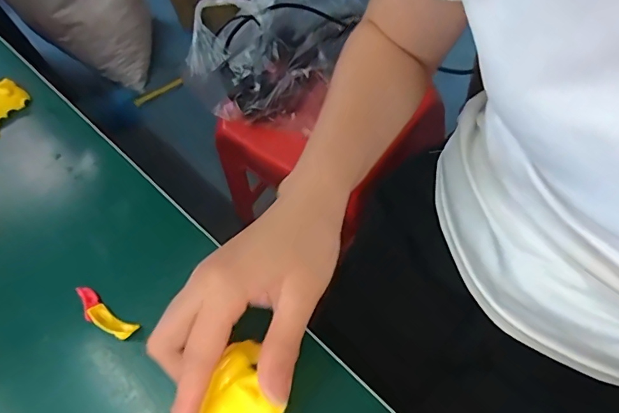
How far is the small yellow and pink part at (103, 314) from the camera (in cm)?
30.7
